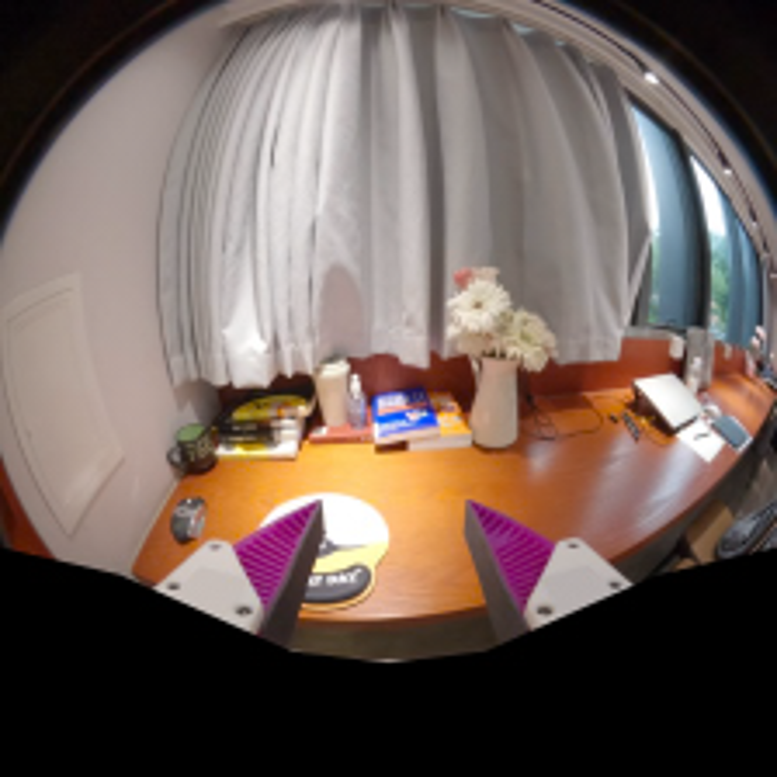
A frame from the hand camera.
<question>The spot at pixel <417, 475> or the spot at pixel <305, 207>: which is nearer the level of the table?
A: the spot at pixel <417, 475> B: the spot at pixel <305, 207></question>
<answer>A</answer>
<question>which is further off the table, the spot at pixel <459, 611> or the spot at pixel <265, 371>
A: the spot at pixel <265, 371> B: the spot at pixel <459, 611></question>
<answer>A</answer>
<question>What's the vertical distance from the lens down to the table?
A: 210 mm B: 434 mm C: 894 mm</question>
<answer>B</answer>
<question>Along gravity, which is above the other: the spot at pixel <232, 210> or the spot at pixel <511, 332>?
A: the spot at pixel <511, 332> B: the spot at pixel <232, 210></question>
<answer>B</answer>
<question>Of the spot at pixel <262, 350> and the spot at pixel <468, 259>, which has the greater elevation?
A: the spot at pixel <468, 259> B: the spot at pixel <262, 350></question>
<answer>A</answer>
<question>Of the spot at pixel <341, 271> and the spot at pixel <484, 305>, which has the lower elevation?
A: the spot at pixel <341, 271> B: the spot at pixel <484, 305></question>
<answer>B</answer>
